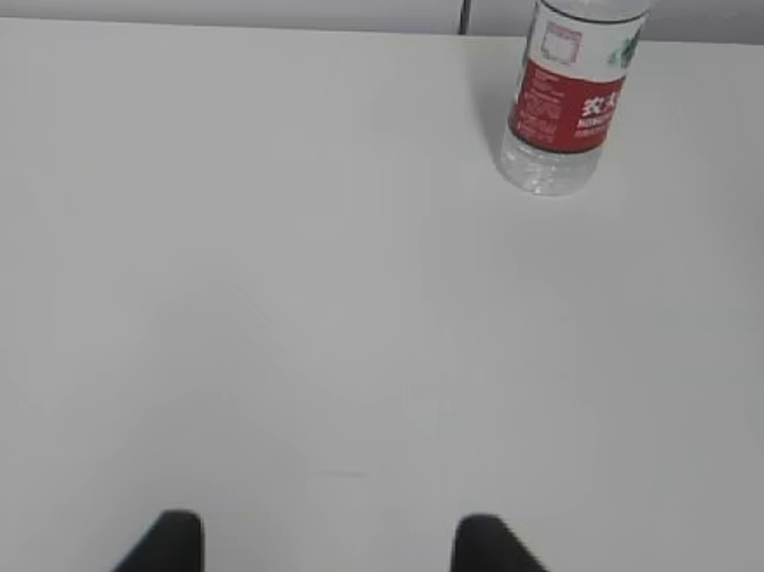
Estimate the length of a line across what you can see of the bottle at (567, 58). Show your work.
Actual size ≈ 5.5 cm
Edges: (526, 49), (625, 72)
Size in the image = √((625 - 526)² + (72 - 49)²) = 102 px
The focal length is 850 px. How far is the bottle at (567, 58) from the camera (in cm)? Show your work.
Distance = focal length · actual size / size in the image = 850 · 5.5 / 102 = 45.8 cm
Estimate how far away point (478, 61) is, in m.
0.65
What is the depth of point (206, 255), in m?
0.49
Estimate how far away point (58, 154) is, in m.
0.55
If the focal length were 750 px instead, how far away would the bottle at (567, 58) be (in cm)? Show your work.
Distance = focal length · actual size / size in the image = 750 · 5.5 / 102 = 40.4 cm
